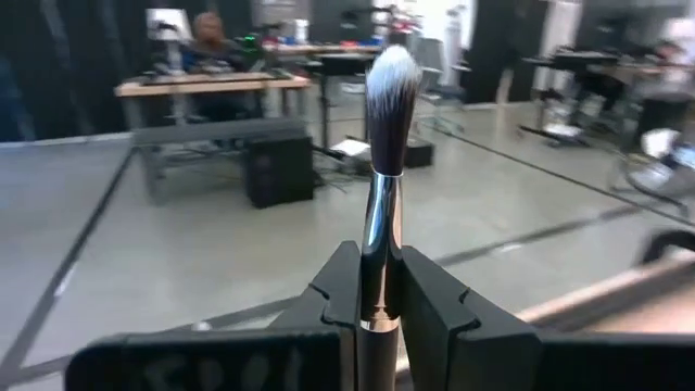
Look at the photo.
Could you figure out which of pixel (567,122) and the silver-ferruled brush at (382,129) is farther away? The farther one is pixel (567,122).
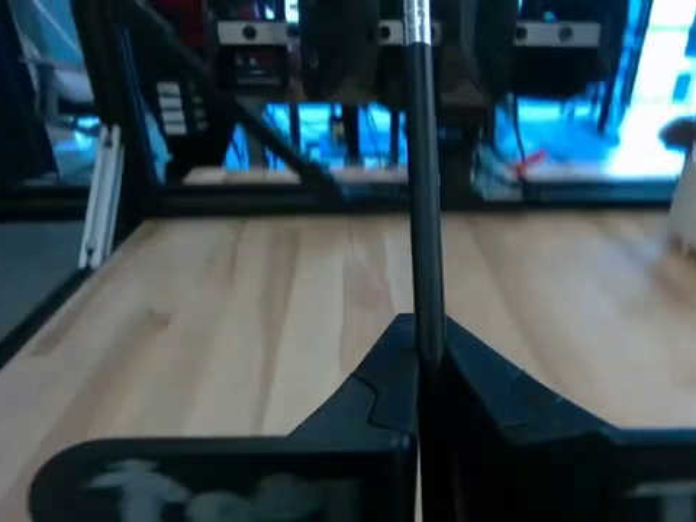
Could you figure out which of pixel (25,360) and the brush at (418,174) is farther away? The farther one is pixel (25,360).
